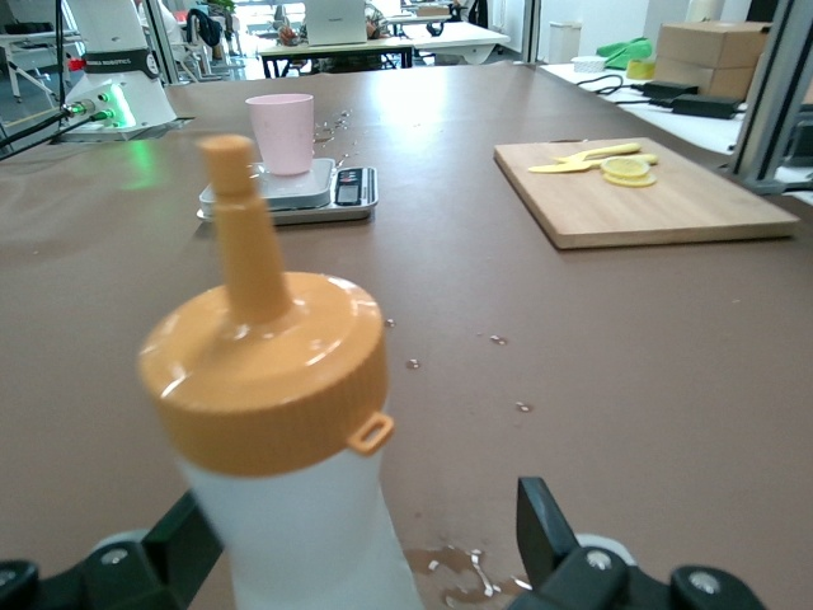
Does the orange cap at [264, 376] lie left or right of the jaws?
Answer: left
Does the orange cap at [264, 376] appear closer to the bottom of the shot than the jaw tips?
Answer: no
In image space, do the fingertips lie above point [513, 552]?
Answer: yes
